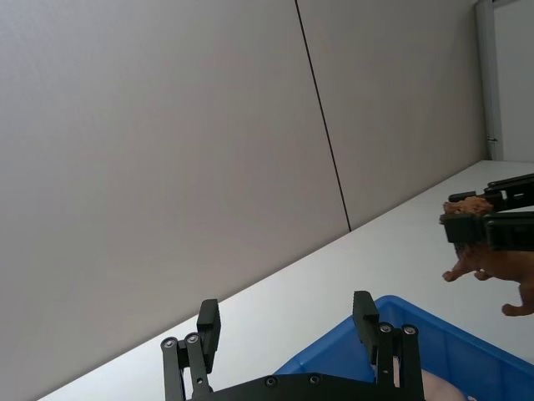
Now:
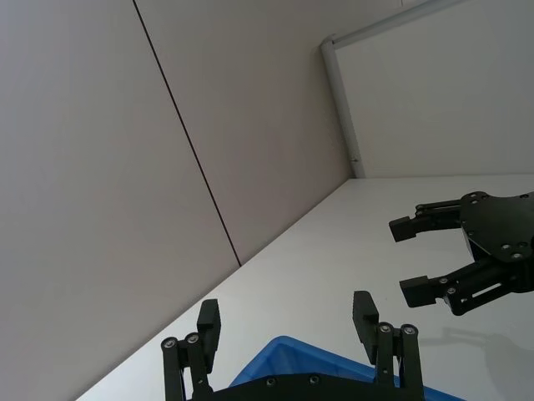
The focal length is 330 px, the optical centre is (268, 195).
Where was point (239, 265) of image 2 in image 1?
[349, 230]
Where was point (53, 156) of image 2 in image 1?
[207, 109]
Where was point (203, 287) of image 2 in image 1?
[313, 243]
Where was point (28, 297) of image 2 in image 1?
[179, 222]
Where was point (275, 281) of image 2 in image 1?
[385, 250]
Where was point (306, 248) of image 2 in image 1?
[421, 224]
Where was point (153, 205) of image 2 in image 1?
[280, 161]
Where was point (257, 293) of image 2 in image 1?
[365, 258]
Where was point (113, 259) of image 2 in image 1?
[242, 203]
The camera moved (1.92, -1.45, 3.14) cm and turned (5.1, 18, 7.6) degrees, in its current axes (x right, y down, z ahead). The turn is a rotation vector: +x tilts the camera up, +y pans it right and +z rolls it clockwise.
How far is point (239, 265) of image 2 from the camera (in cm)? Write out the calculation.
In image 1: (349, 230)
Lens distortion: small
Corrected for the turn = (349, 230) rotated by (-5.1, -18, -7.6) degrees = (250, 255)
Shift in x = 250 − 239 = 11 px
Pixels from centre = 250 − 268 = -18 px
Depth = (focal length × move right − pixels from centre × move ahead) / shift = (330 × 1.92 − (-18) × 3.14) / 11 = (633.6 − (-56.52)) / 11 = 690.12 / 11 = 62.7 cm
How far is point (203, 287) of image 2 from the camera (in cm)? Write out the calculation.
In image 1: (313, 243)
Lens distortion: small
Corrected for the turn = (313, 243) rotated by (-5.1, -18, -7.6) degrees = (217, 274)
Shift in x = 217 − 203 = 14 px
Pixels from centre = 217 − 268 = -51 px
Depth = (focal length × move right − pixels from centre × move ahead) / shift = (330 × 1.92 − (-51) × 3.14) / 14 = (633.6 − (-160.14)) / 14 = 793.74 / 14 = 56.7 cm
